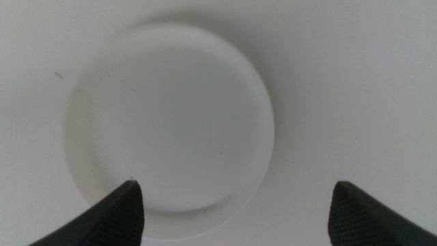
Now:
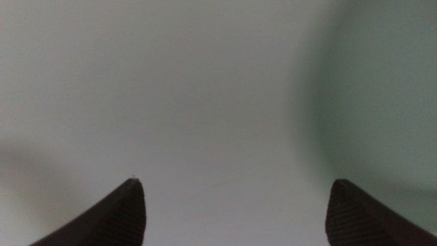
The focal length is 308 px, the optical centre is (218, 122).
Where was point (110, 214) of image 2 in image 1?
on the gripper
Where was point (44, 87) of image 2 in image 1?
out of view
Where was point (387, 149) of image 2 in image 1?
out of view
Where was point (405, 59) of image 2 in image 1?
out of view
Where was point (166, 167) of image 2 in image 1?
out of view
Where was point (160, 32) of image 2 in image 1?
out of view
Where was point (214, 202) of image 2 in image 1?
out of view
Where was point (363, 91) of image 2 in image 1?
out of view
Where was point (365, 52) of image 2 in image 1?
out of view
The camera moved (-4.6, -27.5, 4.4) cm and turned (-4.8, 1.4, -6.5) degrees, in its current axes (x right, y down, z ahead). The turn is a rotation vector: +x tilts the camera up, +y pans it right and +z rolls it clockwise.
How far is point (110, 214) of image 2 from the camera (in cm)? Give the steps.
Match in image 1: it moves with the camera, so can't triangulate
Estimated depth ≈ 8.9 cm
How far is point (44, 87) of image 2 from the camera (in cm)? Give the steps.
Match in image 1: out of view, so can't triangulate
Estimated depth ≈ 23.3 cm
